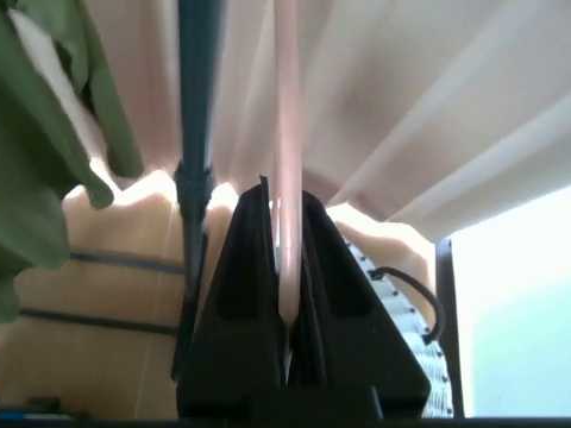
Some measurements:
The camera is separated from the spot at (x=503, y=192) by 94cm.
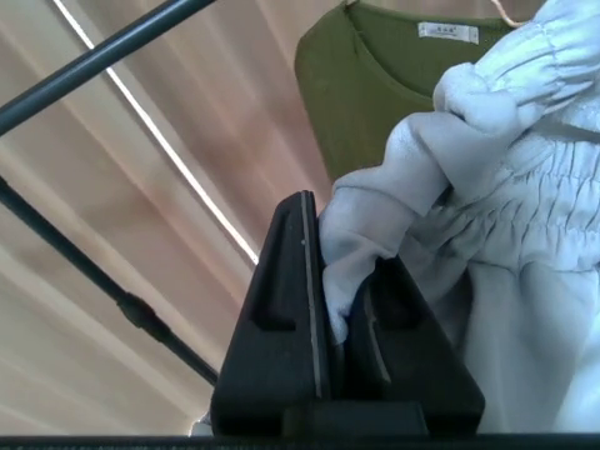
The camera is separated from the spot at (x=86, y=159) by 75cm.
